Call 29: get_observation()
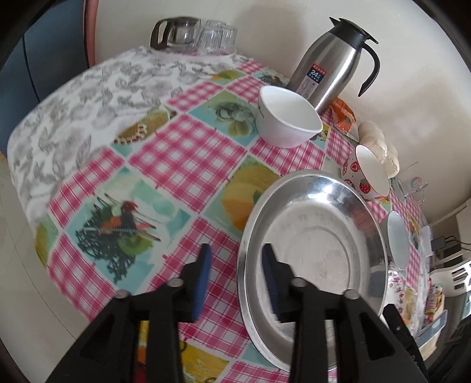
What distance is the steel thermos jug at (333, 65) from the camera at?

Maybe 26.5 centimetres.

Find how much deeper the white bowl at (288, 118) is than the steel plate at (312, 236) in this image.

The white bowl at (288, 118) is farther by 10.6 centimetres.

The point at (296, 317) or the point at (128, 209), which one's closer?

Should be the point at (296, 317).

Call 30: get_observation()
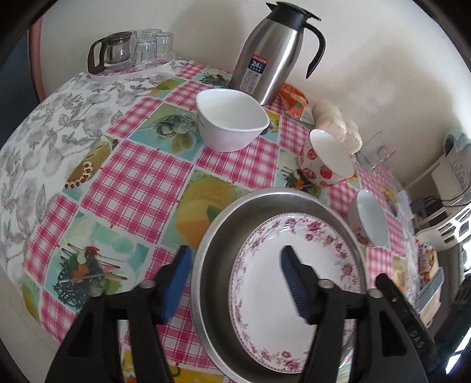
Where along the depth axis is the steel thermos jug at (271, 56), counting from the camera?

Its depth is about 28.1 centimetres.

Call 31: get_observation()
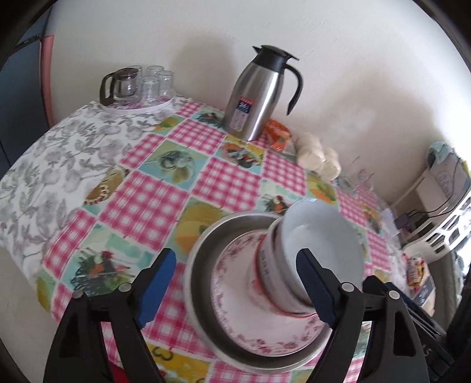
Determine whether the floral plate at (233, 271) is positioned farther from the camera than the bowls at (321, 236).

Yep.

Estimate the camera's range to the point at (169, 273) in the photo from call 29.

It's about 16.7 centimetres away.

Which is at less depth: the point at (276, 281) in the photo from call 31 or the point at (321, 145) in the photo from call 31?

Should be the point at (276, 281) in the photo from call 31.

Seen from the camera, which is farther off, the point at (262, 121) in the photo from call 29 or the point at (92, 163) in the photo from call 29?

I'd go with the point at (262, 121) in the photo from call 29.

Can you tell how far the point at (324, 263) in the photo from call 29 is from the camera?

Roughly 19.3 centimetres.

